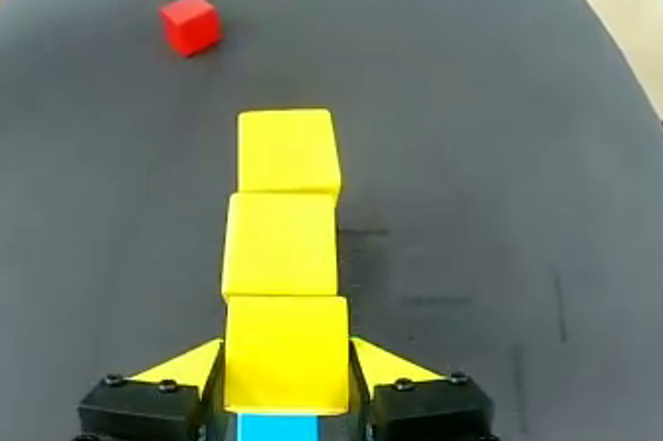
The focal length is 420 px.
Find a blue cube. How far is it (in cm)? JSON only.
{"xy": [260, 434], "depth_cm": 13.5}
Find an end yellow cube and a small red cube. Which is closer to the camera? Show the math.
End yellow cube: pixel (285, 147), depth: about 12.7 cm
Small red cube: pixel (190, 20), depth: about 25.9 cm
Comparison: 12.7 < 25.9
Answer: end yellow cube
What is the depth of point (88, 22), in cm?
30.2
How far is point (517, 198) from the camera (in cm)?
22.8
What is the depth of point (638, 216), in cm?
22.5
